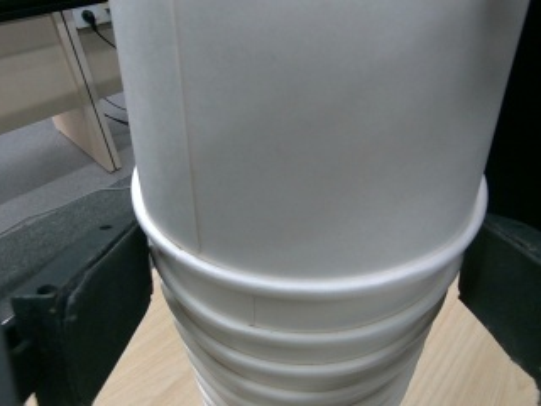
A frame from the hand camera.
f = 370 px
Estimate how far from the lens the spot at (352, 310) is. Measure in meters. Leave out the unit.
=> 0.069
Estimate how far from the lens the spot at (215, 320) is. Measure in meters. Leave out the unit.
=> 0.074
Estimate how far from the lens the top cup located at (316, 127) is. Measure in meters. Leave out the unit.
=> 0.051
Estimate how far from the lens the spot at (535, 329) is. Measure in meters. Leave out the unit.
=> 0.072
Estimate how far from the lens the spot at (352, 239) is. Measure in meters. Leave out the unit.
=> 0.061
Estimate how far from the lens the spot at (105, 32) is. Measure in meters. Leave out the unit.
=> 1.357
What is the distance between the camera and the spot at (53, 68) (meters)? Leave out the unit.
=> 1.292
